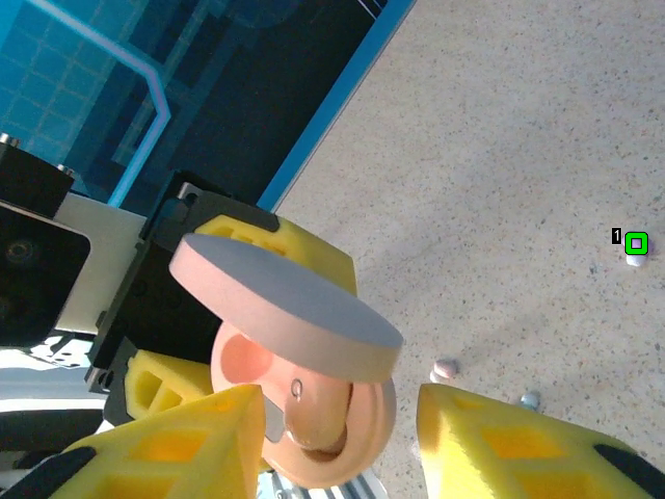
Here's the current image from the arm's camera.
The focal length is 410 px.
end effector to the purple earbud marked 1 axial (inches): 8.4
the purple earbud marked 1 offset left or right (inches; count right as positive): +9.1
